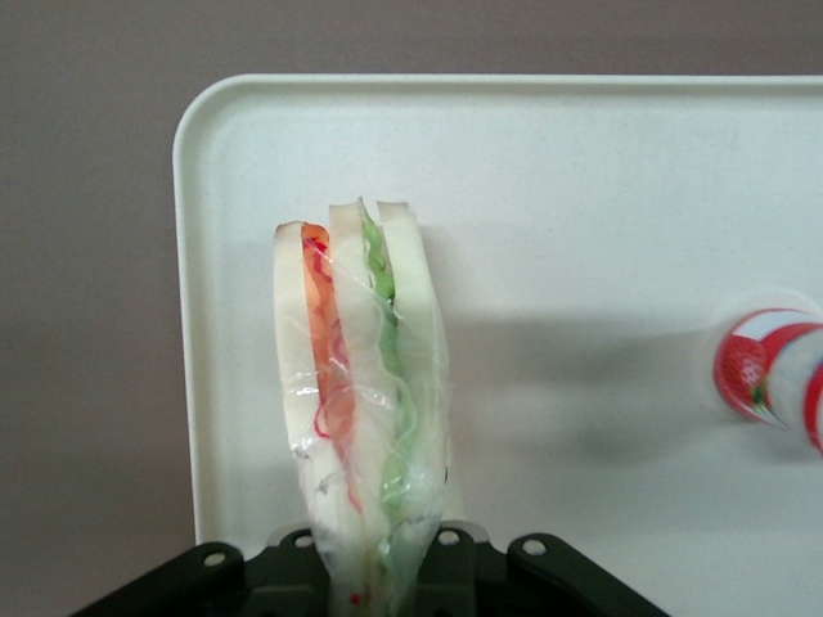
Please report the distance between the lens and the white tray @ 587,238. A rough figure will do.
21 cm
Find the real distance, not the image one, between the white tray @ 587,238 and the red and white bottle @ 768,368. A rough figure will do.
8 cm
